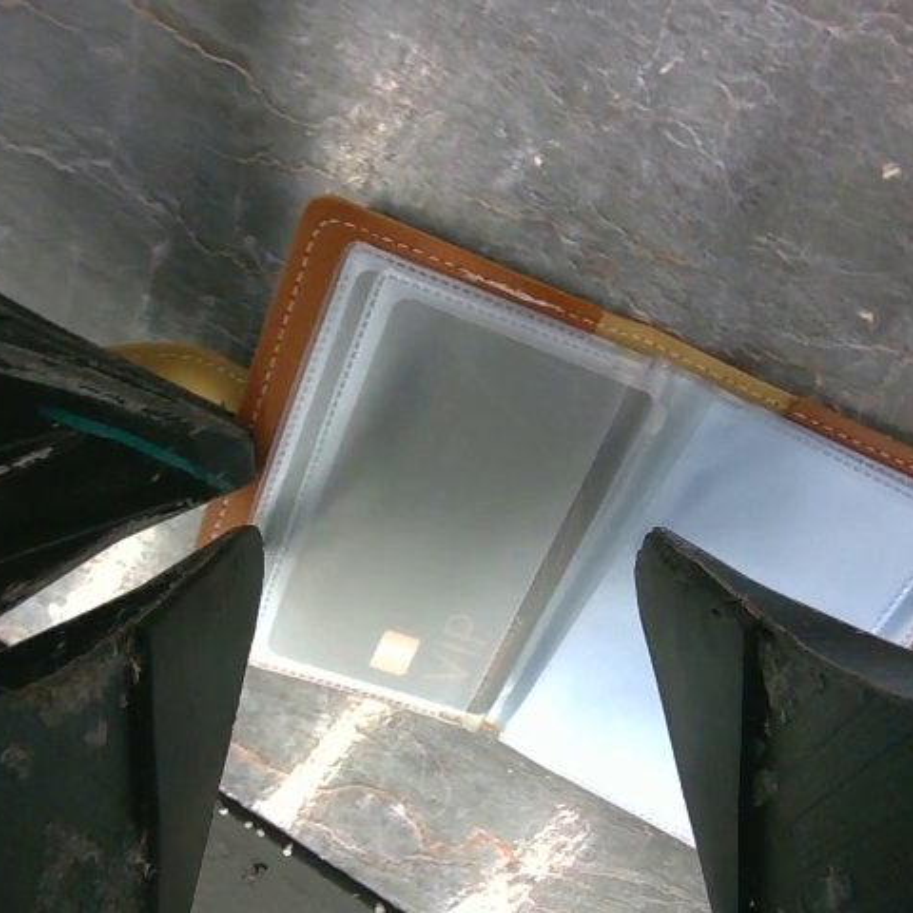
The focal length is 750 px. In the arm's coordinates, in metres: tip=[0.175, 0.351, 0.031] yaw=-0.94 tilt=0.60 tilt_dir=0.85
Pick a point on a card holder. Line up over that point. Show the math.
Card holder: at (480, 438)
Spot straight below the gripper: (453, 527)
Error right in the image: about 0.006 m
Error up in the image: about 0.019 m
Image right, in the arm's axes = (cos(yaw), sin(yaw)) = (cos(-0.94), sin(-0.94)) = (0.590, -0.808)
Image up, in the arm's axes = (-sin(yaw), cos(yaw)) = (0.808, 0.590)
Move = error right * image right + error up * image up = 0.006 * (0.590, -0.808) + 0.019 * (0.808, 0.590) = (0.019, 0.006) m
Target = tip + move = (0.175, 0.351) + (0.019, 0.006) = (0.194, 0.357) m
Distance to move = sqrt(0.019^2 + 0.006^2) = 0.01992 m
Lined up before the move (within 0.02 m)? 0.01992 < 0.02, so yes
